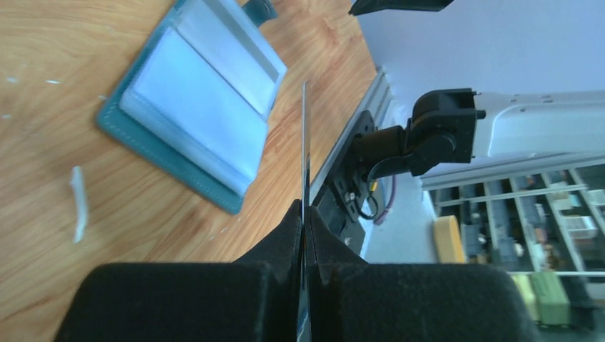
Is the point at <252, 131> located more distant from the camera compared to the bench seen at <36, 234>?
yes

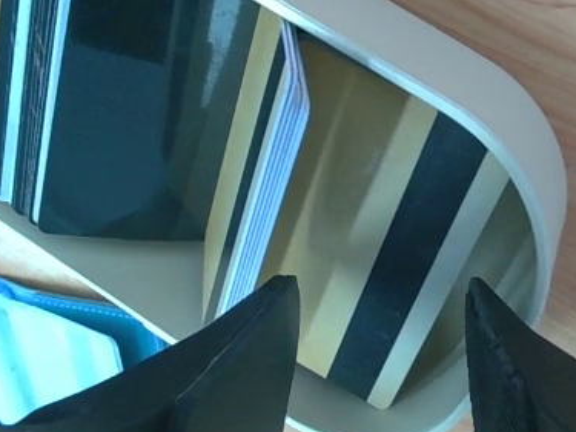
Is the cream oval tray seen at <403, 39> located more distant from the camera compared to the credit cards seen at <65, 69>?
no

